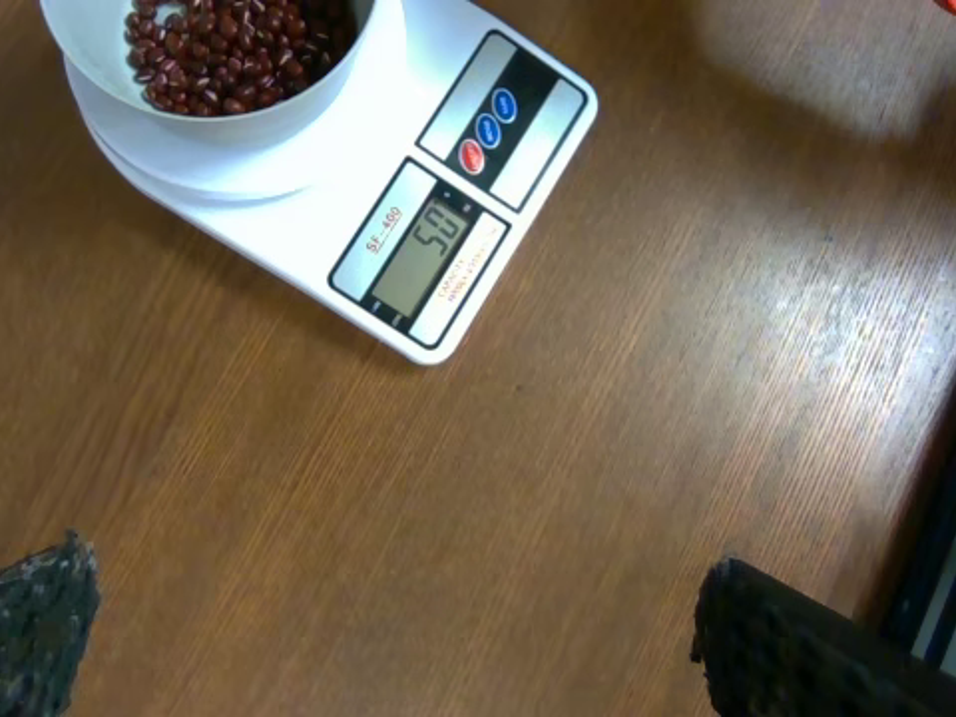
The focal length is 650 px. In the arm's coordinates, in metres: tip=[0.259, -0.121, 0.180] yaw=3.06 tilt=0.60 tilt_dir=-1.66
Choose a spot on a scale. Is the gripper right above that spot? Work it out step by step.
Scale: at (381, 208)
Going straight down, the gripper lands at: (402, 500)
Error right in the picture ≈ -0.010 m
Error up in the picture ≈ 0.126 m
Picture right, in the arm's axes = (cos(yaw), sin(yaw)) = (cos(3.06), sin(3.06)) = (-0.997, 0.082)
Picture up, in the arm's axes = (-sin(yaw), cos(yaw)) = (-0.082, -0.997)
Move = error right × picture right + error up × picture up = -0.010 × (-0.997, 0.082) + 0.126 × (-0.082, -0.997) = (0.000, -0.126) m
Goal = tip + move = (0.259, -0.121) + (0.000, -0.126) = (0.259, -0.247) m
Distance to move = √(0.000² + (-0.126)²) = 0.126 m
Lined up (within 0.02 m)? 0.126 ≥ 0.02, so no
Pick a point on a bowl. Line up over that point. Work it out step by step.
Bowl: at (271, 126)
Going straight down, the gripper lands at: (402, 500)
Error right in the picture ≈ -0.048 m
Error up in the picture ≈ 0.137 m
Picture right, in the arm's axes = (cos(yaw), sin(yaw)) = (cos(3.06), sin(3.06)) = (-0.997, 0.082)
Picture up, in the arm's axes = (-sin(yaw), cos(yaw)) = (-0.082, -0.997)
Move = error right × picture right + error up × picture up = -0.048 × (-0.997, 0.082) + 0.137 × (-0.082, -0.997) = (0.037, -0.141) m
Goal = tip + move = (0.259, -0.121) + (0.037, -0.141) = (0.296, -0.262) m
Distance to move = √(0.037² + (-0.141)²) = 0.146 m
Lined up already (within 0.02 m)? 0.146 ≥ 0.02, so no
